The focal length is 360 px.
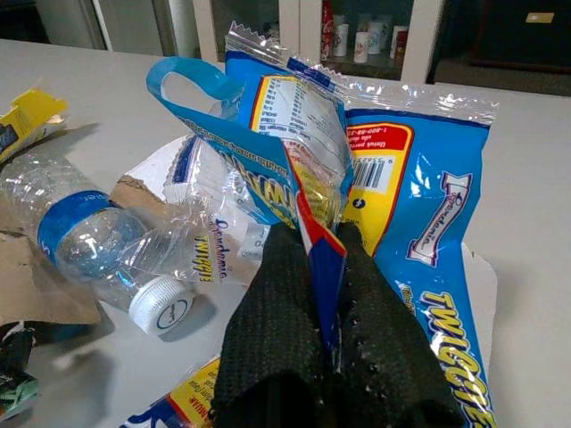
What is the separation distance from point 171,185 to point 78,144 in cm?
29.5

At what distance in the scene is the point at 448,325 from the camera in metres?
0.11

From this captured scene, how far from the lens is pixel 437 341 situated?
0.10m

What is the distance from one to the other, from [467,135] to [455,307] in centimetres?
5.8

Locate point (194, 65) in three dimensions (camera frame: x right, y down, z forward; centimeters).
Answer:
(-2.9, -4.6, 11.5)

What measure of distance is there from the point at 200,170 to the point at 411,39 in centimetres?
98.9

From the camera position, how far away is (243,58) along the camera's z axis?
127 mm

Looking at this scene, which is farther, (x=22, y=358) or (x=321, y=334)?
(x=22, y=358)

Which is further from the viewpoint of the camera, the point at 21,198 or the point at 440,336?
the point at 21,198

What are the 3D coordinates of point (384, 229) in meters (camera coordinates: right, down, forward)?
(0.033, 0.007, 0.120)

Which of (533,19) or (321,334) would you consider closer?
(321,334)

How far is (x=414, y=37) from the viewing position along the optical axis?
36.45 inches

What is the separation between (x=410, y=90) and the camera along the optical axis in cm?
13.9

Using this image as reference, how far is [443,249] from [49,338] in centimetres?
19.7

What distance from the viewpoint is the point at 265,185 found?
0.10 metres

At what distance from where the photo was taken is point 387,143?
126 mm

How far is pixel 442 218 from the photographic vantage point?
0.393 ft
